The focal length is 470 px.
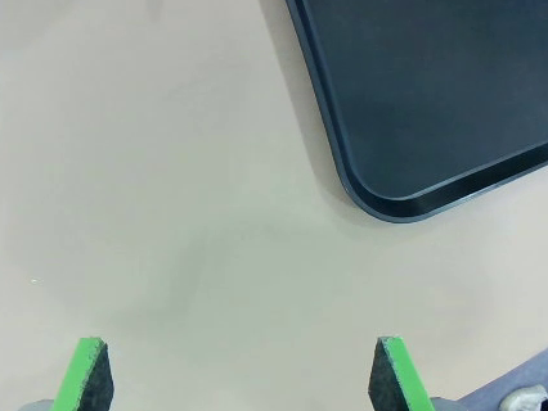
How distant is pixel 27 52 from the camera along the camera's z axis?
250 millimetres

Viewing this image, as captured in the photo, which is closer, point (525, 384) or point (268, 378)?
point (268, 378)

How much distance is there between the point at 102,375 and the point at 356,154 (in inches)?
9.64

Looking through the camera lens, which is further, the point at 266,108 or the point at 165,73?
the point at 266,108

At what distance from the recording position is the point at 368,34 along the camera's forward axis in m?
0.298

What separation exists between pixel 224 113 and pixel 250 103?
0.018 m

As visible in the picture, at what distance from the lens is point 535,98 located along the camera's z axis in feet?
1.140

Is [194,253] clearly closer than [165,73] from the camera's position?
No

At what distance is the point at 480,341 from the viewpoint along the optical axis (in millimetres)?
411

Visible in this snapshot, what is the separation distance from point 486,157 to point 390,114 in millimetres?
98

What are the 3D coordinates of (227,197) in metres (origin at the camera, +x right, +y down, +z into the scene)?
(-0.031, -0.006, 0.308)

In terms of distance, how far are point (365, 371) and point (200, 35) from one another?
301mm

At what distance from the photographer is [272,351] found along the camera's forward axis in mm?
351

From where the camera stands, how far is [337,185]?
0.327m

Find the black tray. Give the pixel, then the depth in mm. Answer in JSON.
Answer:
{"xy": [443, 54], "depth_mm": 316}

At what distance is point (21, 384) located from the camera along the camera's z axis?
0.304 m

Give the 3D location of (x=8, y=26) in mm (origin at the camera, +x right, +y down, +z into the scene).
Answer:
(-162, -116, 242)

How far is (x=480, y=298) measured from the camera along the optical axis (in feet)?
1.293
